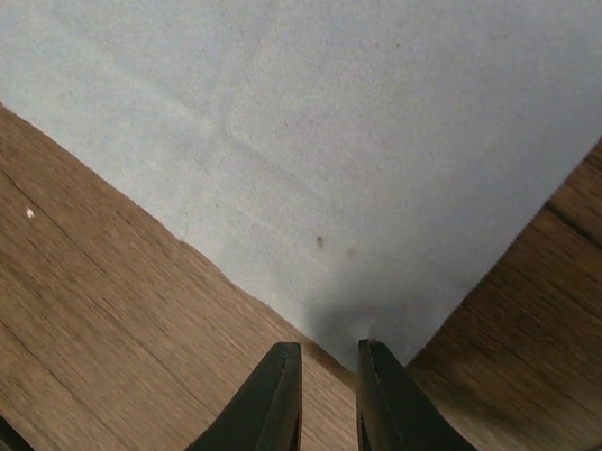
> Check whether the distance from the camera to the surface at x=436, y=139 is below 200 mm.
Yep.
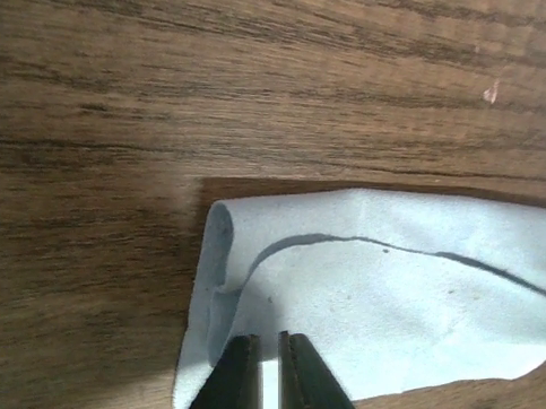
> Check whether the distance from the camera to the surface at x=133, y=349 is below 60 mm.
Nope.
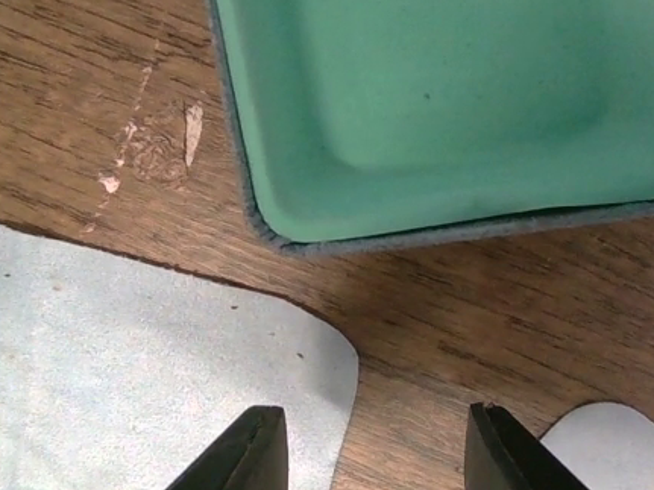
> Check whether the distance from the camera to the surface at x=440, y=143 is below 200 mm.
Yep.
